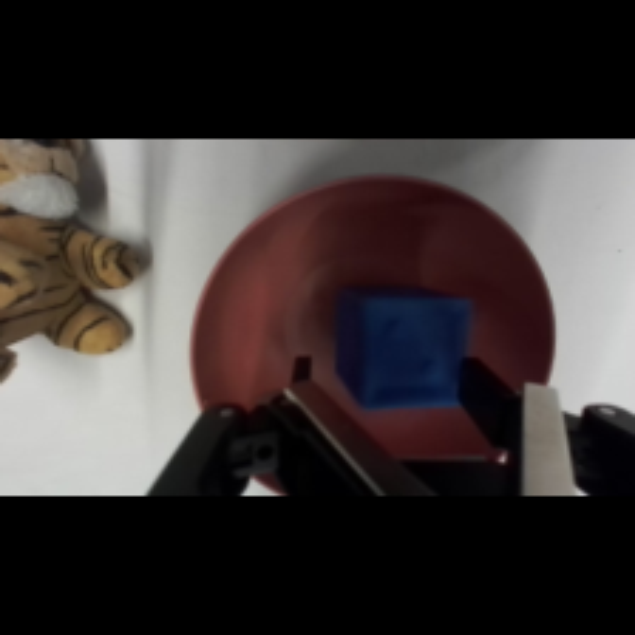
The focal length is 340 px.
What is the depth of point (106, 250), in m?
0.176
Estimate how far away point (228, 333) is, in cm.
17.2
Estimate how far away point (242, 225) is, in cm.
20.1
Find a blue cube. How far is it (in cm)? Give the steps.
Pixel: (395, 350)
Edge pixels: (403, 293), (403, 406)
Apparent span = 406 - 293 = 113 px
Real span ~ 5.3 cm
Distance = focal length * real span / apparent span = 340 * 5.3 / 113 = 15.9 cm
